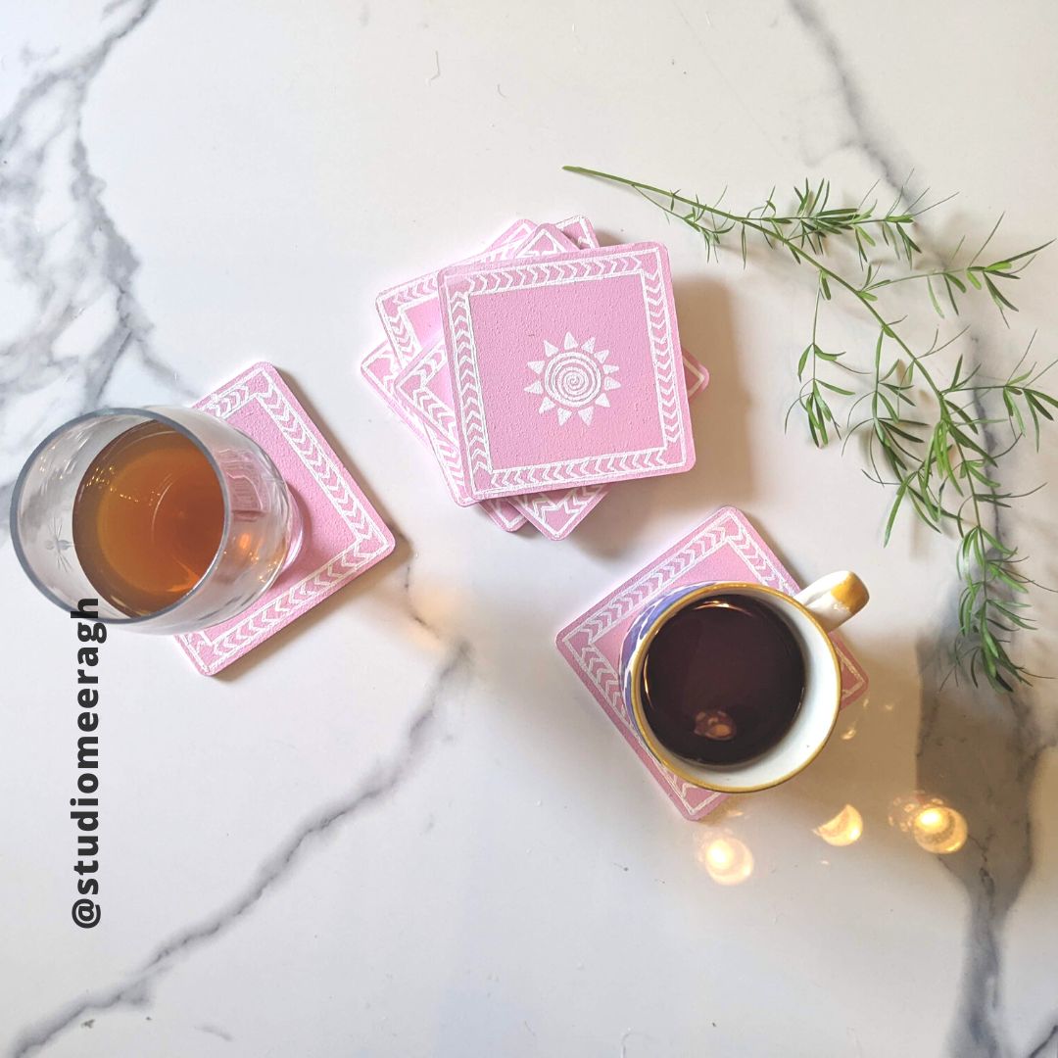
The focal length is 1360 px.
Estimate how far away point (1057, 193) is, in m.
0.595
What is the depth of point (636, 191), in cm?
59.4
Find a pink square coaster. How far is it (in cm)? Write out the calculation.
Location: (419, 328)
Edges: (423, 275), (493, 520)
Size in pixels = sqrt((493 - 423)^2 + (520 - 275)^2) = 255 px
Real size ≈ 11.0 cm
Distance = focal length * real size / size in pixels = 1360 * 11.0 / 255 = 58.7 cm
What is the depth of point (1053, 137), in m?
0.594
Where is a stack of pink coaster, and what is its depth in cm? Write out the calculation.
Location: (540, 372)
Edges: (368, 354), (698, 388)
Size in pixels = sqrt((698 - 368)^2 + (388 - 354)^2) = 332 px
Real size ≈ 14.1 cm
Distance = focal length * real size / size in pixels = 1360 * 14.1 / 332 = 57.8 cm
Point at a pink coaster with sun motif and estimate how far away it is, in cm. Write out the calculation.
Location: (442, 424)
Edges: (471, 501), (547, 224)
Size in pixels = sqrt((547 - 471)^2 + (501 - 224)^2) = 287 px
Real size ≈ 12.3 cm
Distance = focal length * real size / size in pixels = 1360 * 12.3 / 287 = 58.3 cm
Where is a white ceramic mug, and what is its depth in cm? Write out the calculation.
Location: (818, 676)
Edges: (647, 745), (867, 600)
Size in pixels = sqrt((867 - 647)^2 + (745 - 600)^2) = 263 px
Real size ≈ 10.4 cm
Distance = focal length * real size / size in pixels = 1360 * 10.4 / 263 = 53.8 cm
